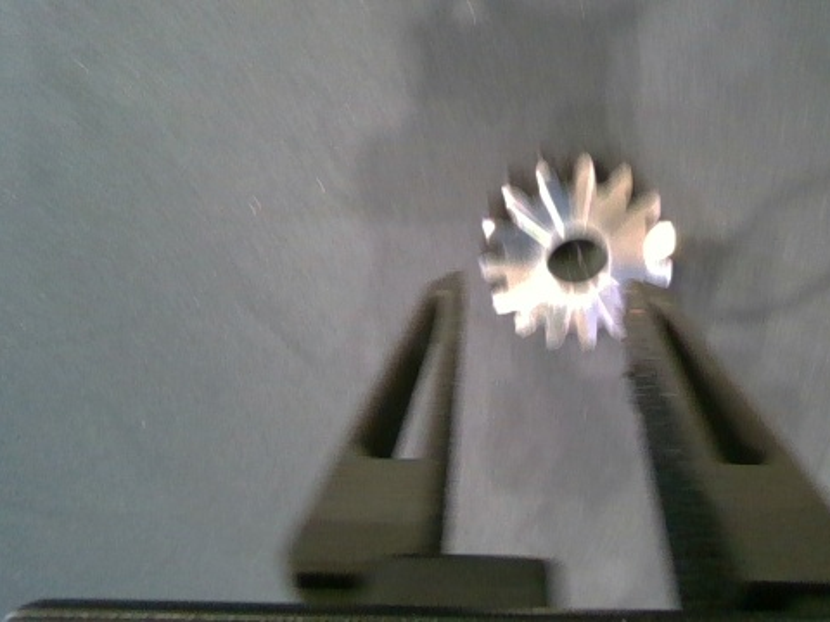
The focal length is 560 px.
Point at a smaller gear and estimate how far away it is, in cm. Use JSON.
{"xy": [581, 242], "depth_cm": 16.9}
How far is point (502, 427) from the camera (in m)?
0.21
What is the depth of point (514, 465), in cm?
21.9
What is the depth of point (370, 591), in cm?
6.1
